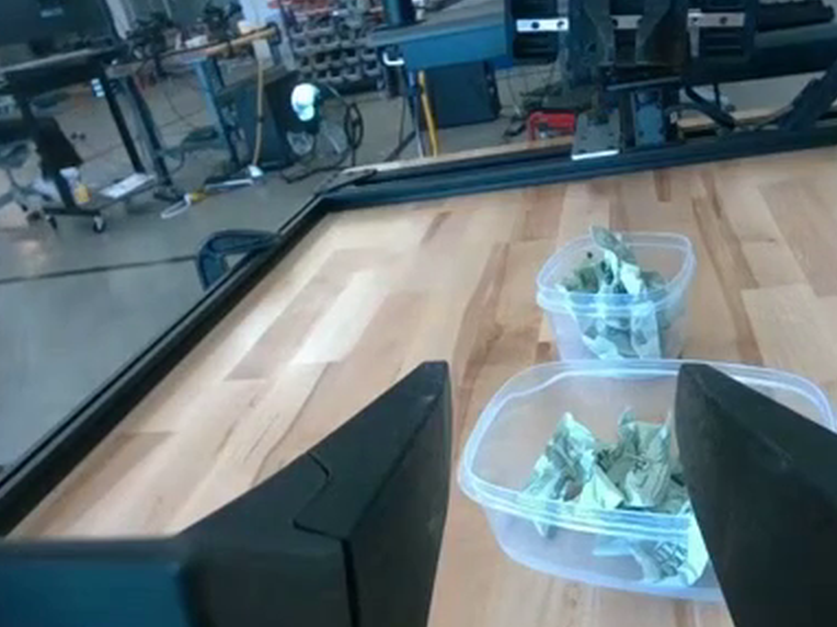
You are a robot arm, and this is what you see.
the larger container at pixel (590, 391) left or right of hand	right
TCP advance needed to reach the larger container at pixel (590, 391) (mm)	181
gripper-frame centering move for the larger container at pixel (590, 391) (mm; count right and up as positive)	29, -102
